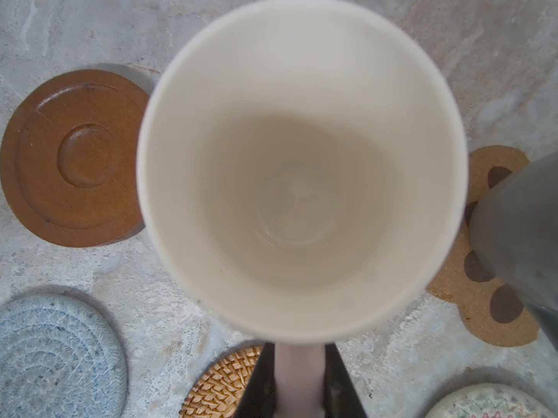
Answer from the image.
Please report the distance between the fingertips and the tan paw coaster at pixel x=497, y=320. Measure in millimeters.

147

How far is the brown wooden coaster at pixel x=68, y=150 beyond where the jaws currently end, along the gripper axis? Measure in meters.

0.110

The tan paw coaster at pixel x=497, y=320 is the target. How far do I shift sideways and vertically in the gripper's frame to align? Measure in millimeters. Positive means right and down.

130, 46

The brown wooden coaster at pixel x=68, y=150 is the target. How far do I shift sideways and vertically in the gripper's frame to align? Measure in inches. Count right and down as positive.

-5.8, -1.6

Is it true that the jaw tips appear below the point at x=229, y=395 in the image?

no

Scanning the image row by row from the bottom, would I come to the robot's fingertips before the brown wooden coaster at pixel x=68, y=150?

yes

